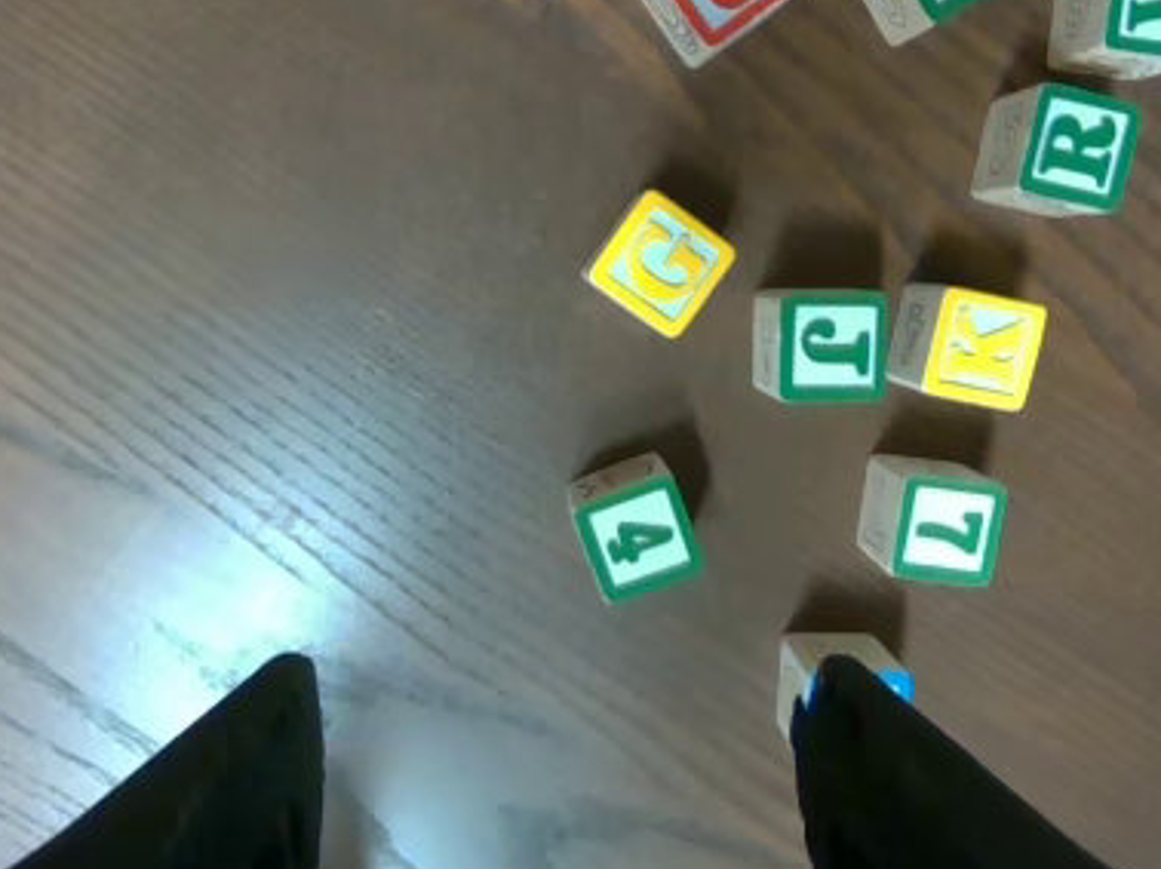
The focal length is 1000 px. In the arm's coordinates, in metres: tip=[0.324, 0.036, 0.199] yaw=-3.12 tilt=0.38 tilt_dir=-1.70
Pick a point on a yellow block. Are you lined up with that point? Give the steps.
Yellow block: at (658, 265)
Where the gripper would land: (511, 417)
Offset right in the picture: about 0.039 m
Offset up in the picture: about 0.045 m
Picture right, in the arm's axes = (cos(yaw), sin(yaw)) = (cos(-3.12), sin(-3.12)) = (-1.000, -0.022)
Picture up, in the arm's axes = (-sin(yaw), cos(yaw)) = (0.022, -1.000)
Move = offset right * picture right + offset up * picture up = 0.039 * (-1.000, -0.022) + 0.045 * (0.022, -1.000) = (-0.038, -0.046) m
New position = tip + move = (0.324, 0.036) + (-0.038, -0.046) = (0.286, -0.010) m
Length of the move = sqrt((-0.038)^2 + (-0.046)^2) = 0.060 m
Lined up (within 0.02 m)? 0.060 >= 0.02, so no
